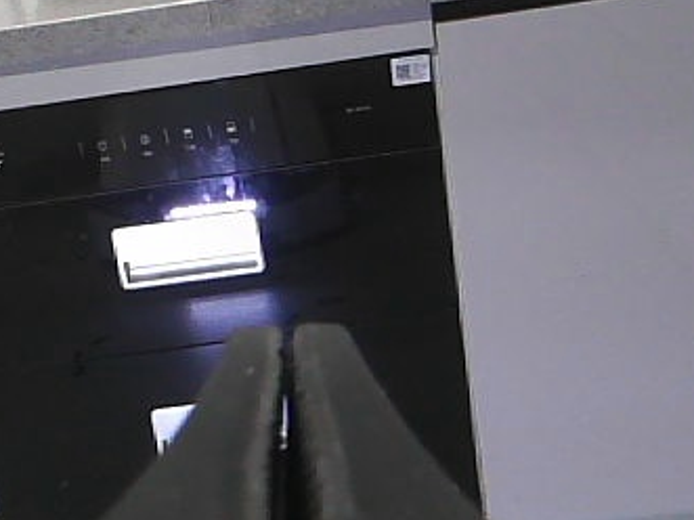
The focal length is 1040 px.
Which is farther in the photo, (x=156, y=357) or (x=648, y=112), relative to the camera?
(x=156, y=357)

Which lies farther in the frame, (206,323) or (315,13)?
(206,323)

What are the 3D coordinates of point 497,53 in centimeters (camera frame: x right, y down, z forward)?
(15.9, -21.7, 108.8)

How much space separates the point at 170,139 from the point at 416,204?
283 mm

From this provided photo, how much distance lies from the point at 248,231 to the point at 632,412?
0.51 metres

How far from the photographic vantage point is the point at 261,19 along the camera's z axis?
1053 millimetres

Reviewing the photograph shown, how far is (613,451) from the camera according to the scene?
52.22 inches

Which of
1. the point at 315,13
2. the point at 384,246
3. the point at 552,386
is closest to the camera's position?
the point at 315,13

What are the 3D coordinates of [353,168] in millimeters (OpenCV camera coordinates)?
(7, -101, 1148)

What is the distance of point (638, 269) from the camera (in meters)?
1.21

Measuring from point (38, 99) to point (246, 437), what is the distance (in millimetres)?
1080

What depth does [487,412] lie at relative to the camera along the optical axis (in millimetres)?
1294

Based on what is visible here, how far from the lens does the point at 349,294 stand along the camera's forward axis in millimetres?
1217

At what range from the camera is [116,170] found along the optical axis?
3.763 feet

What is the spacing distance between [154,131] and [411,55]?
29.4cm

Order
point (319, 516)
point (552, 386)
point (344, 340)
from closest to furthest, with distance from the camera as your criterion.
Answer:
point (319, 516), point (344, 340), point (552, 386)

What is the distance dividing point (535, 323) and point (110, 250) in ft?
1.64

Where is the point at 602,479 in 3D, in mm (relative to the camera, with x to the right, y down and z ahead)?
(312, 266, 1345)

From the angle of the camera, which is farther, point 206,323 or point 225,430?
point 206,323

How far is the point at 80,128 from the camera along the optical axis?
3.685ft

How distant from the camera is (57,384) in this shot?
50.16 inches

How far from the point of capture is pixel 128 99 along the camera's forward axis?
1091 mm

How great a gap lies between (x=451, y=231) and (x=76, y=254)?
43.1cm
